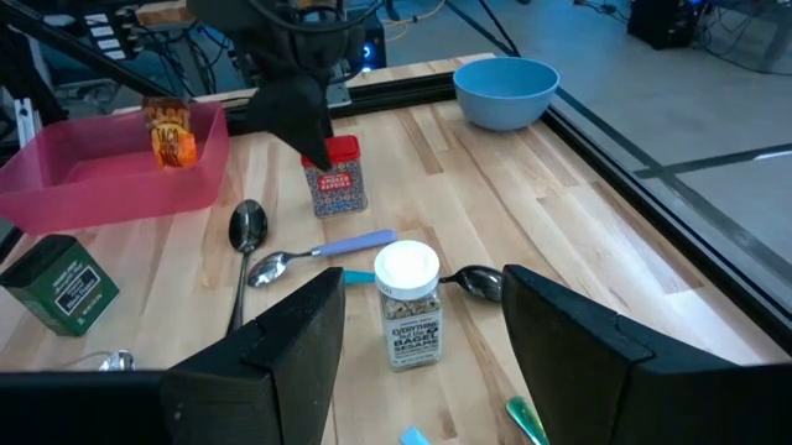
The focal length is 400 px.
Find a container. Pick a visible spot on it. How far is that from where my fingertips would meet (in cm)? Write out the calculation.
Where the fingertips would meet: pixel (433, 287), depth ≈ 10.9 cm
Container: pixel (334, 184), depth ≈ 46.0 cm
Forward = object depth - fingertip depth = 46.0 - 10.9 = 35.1 cm
Right of the fingertips ≈ -7.8 cm
Down from the fingertips ≈ -5.7 cm
Total distance = √(forward² + right² + down²) = √(35.1² + (-7.8)² + (-5.7)²) = 36.4 cm
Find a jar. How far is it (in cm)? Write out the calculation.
Location: (405, 263)
Edges: (381, 306), (439, 302)
Apparent size = √((439 - 381)² + (306 - 302)²) = 58 px
Real size ≈ 4.1 cm
Distance from the camera = focal length · real size / apparent size = 400 · 4.1 / 58 = 28.3 cm
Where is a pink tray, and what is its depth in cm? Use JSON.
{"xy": [83, 153], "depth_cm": 60.5}
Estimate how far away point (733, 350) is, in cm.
32.3
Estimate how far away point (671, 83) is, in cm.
257.9
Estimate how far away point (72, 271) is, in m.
0.368
